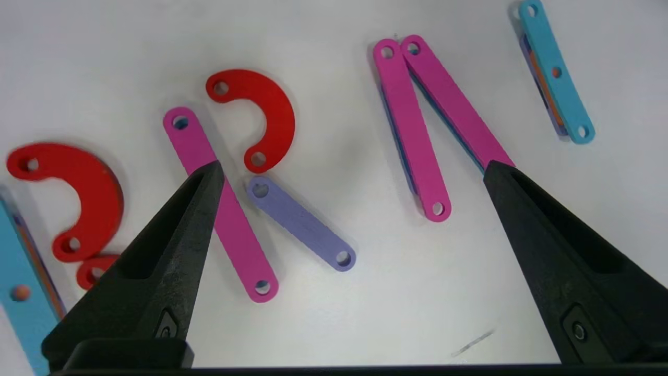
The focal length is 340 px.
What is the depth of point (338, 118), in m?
0.23
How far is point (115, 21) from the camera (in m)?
0.20
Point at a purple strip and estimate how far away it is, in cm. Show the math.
Pixel: (301, 223)
Edge pixels: (250, 181), (352, 266)
Size in pixels = sqrt((352 - 250)**2 + (266 - 181)**2) = 133 px
True size ~ 8.7 cm
Depth = focal length * true size / size in pixels = 340 * 8.7 / 133 = 22.2 cm
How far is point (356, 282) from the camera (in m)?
0.23
